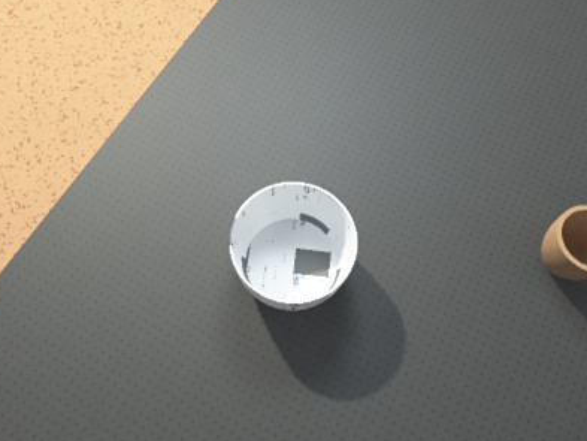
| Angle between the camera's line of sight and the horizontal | 69 deg |
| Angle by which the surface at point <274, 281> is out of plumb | 90 deg |
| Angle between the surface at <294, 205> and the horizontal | 78 deg |
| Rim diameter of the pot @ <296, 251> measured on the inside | 11.5 centimetres |
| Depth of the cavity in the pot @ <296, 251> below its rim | 6.7 centimetres |
